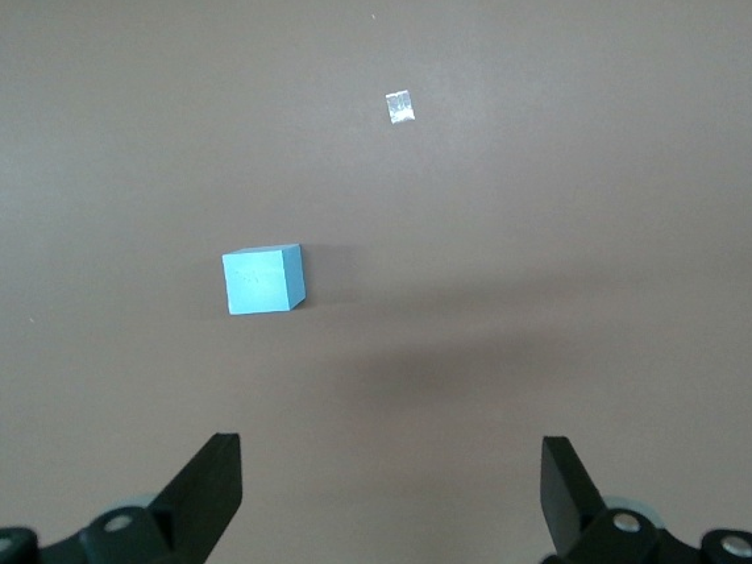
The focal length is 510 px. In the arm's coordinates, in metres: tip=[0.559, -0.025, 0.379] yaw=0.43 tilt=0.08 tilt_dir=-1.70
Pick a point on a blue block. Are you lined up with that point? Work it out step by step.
Blue block: pixel (265, 277)
Spot straight below the gripper: (432, 254)
Error right in the image ≈ -0.160 m
Error up in the image ≈ -0.011 m
Image right, in the arm's axes = (cos(yaw), sin(yaw)) = (cos(0.43), sin(0.43)) = (0.909, 0.417)
Image up, in the arm's axes = (-sin(yaw), cos(yaw)) = (-0.417, 0.909)
Move = error right * image right + error up * image up = -0.160 * (0.909, 0.417) + (-0.011) * (-0.417, 0.909) = (-0.141, -0.077) m
New position = tip + move = (0.559, -0.025) + (-0.141, -0.077) = (0.418, -0.102) m
Length of the move = sqrt((-0.141)^2 + (-0.077)^2) = 0.161 m
Lined up (within 0.02 m)? 0.161 >= 0.02, so no
